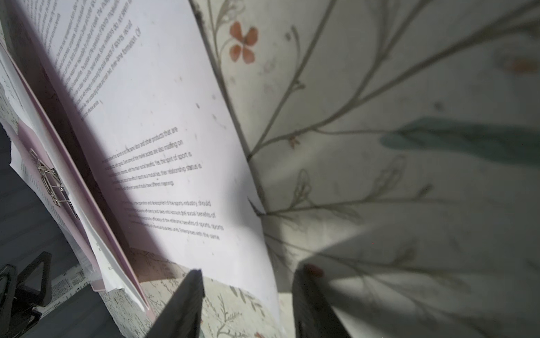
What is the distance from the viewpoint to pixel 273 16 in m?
0.060

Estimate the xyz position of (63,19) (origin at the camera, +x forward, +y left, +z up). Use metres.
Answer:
(0.125, 0.126, 0.086)

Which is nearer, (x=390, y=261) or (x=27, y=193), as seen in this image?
(x=390, y=261)

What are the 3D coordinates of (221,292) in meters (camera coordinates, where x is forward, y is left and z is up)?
(0.151, 0.032, -0.073)

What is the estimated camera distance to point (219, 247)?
129mm

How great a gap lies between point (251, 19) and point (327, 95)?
0.030 metres

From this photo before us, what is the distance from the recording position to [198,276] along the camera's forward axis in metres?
0.090

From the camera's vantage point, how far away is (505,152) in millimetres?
48

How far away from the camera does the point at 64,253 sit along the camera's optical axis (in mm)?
653

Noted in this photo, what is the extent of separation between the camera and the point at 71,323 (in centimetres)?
63.0

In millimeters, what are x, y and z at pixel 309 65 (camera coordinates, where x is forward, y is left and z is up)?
(60, -10, 26)

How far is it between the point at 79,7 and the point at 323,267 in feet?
0.544

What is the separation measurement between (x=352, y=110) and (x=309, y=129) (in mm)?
13

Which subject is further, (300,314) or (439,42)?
(300,314)

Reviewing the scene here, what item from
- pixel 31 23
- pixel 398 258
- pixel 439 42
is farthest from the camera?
pixel 31 23

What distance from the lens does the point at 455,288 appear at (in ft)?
0.215

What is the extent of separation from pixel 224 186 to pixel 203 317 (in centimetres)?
13.9

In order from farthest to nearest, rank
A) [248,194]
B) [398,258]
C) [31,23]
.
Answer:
[31,23] > [248,194] > [398,258]

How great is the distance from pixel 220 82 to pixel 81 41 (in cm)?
11.2

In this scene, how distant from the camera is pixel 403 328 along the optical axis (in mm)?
81

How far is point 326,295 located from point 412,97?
0.074 meters

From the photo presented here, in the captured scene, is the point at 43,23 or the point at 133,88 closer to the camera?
the point at 133,88

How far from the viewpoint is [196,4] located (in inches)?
2.78
